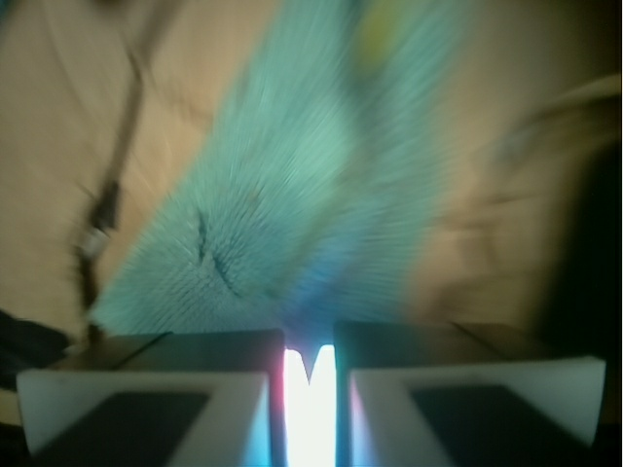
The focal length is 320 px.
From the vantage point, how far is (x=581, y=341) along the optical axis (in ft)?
0.292

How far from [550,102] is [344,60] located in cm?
5.9

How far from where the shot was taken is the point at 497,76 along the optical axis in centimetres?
8.2

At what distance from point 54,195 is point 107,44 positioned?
0.046 metres

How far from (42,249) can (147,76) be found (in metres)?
0.061

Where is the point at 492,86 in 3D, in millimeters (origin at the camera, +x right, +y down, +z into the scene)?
(53, -41, 83)

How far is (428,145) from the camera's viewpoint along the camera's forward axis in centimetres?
8.6

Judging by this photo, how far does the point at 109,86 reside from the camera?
0.085 m

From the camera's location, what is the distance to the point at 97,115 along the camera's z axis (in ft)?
0.284

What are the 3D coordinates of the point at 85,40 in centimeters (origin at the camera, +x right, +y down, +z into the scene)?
(-5.9, -5.6, 8.3)

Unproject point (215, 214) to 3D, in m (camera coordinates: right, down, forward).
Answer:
(-0.022, -0.006, 0.087)

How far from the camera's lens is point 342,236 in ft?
0.287

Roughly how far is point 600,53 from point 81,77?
0.149 metres

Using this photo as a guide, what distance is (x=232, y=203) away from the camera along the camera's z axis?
0.087m

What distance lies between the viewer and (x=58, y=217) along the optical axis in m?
0.092

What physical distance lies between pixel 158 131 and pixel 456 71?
0.272 feet

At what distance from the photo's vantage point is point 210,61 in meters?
0.084
